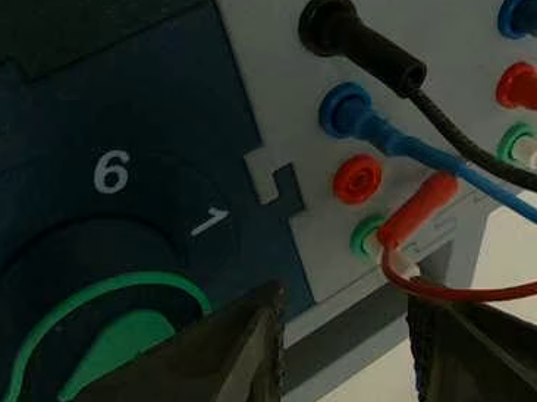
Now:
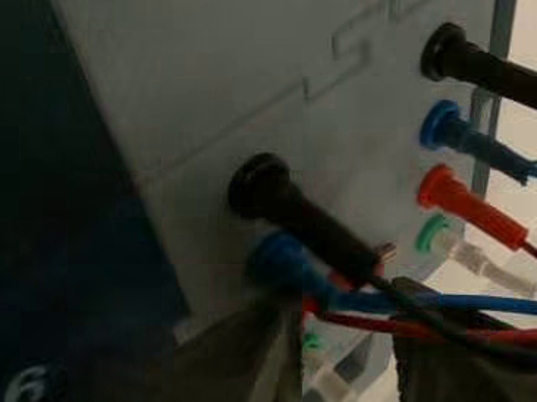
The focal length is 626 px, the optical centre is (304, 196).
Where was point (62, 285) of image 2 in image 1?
[148, 74]
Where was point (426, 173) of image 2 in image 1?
[505, 70]
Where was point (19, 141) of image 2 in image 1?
out of view
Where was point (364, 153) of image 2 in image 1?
[437, 24]
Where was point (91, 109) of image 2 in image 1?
out of view
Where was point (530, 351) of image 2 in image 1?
on the gripper
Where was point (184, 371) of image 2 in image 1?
on the gripper
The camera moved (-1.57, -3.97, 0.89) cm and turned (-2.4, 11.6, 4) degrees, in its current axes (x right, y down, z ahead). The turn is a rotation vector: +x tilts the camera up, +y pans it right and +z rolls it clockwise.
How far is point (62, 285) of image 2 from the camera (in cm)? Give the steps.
Match in image 1: (148, 74)
Lens distortion: small
Corrected for the turn = (148, 74) rotated by (2.4, -11.6, -4) degrees = (-8, 53)
Parallax in y = 53 - 285 = -232 px
Pixels from centre = 53 - 196 = -143 px
Depth = (focal length * move down - pixels from centre * move ahead) / parallax = (626 * (-3.97) - (-143) * 0.89) / (-232) = (-2485.22 - (-127.27)) / (-232) = -2357.95 / (-232) = 10.2 cm
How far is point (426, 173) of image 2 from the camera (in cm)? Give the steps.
Match in image 1: (505, 70)
Lens distortion: small
Corrected for the turn = (505, 70) rotated by (2.4, -11.6, -4) degrees = (364, 39)
Parallax in y = 39 - 173 = -134 px
Pixels from centre = 39 - 196 = -157 px
Depth = (focal length * move down - pixels from centre * move ahead) / parallax = (626 * (-3.97) - (-157) * 0.89) / (-134) = (-2485.22 - (-139.73)) / (-134) = -2345.49 / (-134) = 17.5 cm
